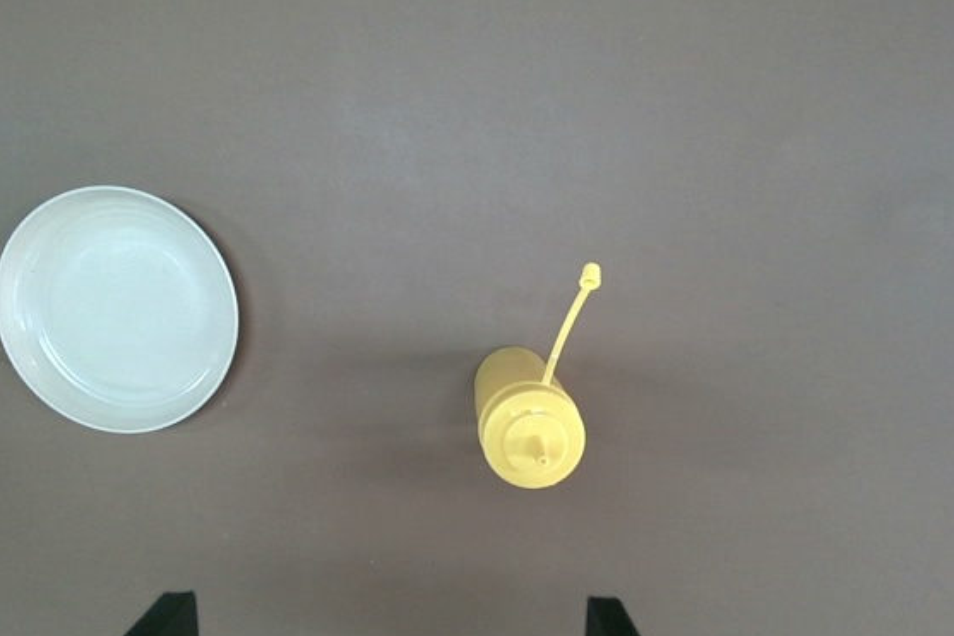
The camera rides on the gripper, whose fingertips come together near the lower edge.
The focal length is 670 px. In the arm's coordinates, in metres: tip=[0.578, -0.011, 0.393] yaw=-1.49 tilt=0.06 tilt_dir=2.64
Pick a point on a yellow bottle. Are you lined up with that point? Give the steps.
Yellow bottle: at (530, 420)
Where the gripper would land: (437, 365)
Gap right in the image ≈ 0.059 m
Gap up in the image ≈ -0.007 m
Image right, in the arm's axes = (cos(yaw), sin(yaw)) = (cos(-1.49), sin(-1.49)) = (0.081, -0.997)
Image up, in the arm's axes = (-sin(yaw), cos(yaw)) = (0.997, 0.081)
Move = gap right × image right + gap up × image up = 0.059 × (0.081, -0.997) + (-0.007) × (0.997, 0.081) = (-0.002, -0.059) m
Goal = tip + move = (0.578, -0.011) + (-0.002, -0.059) = (0.576, -0.070) m
Length of the move = √((-0.002)² + (-0.059)²) = 0.059 m
Lined up (within 0.02 m)? 0.059 ≥ 0.02, so no
